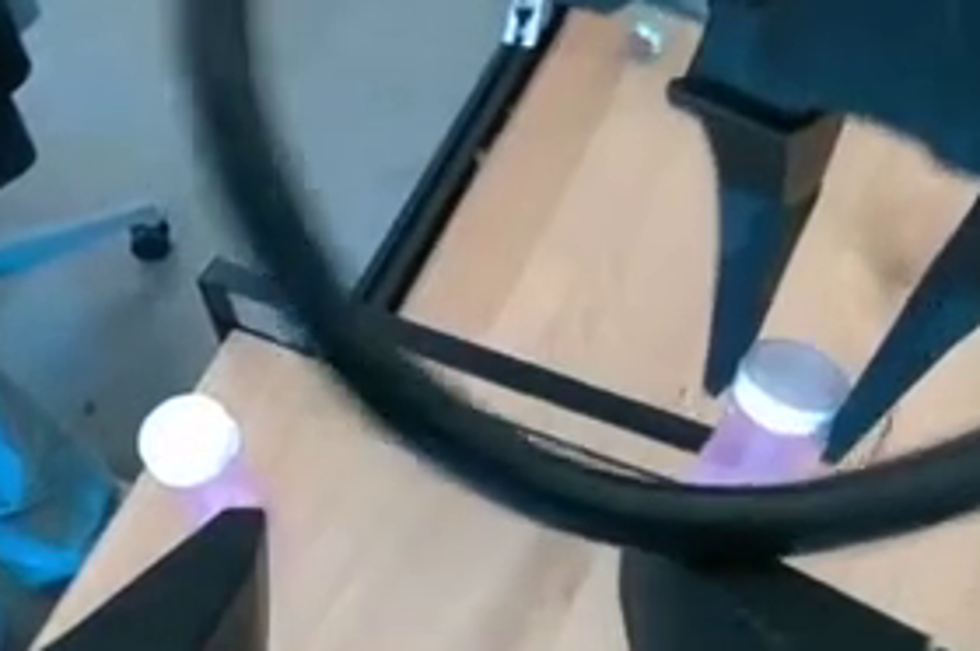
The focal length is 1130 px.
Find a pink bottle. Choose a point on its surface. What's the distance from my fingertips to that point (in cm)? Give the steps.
Where the fingertips would meet: pixel (465, 549), depth ≈ 10.9 cm
Pink bottle: pixel (792, 386), depth ≈ 26.1 cm
Forward = object depth − fingertip depth = 26.1 − 10.9 = 15.2 cm
Right of the fingertips ≈ 9.1 cm
Down from the fingertips ≈ -1.2 cm
Straight-line distance = √(forward² + right² + down²) = √(15.2² + 9.1² + (-1.2)²) = 17.8 cm
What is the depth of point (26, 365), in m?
1.640
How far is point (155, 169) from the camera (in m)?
1.817
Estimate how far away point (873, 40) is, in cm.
16.6
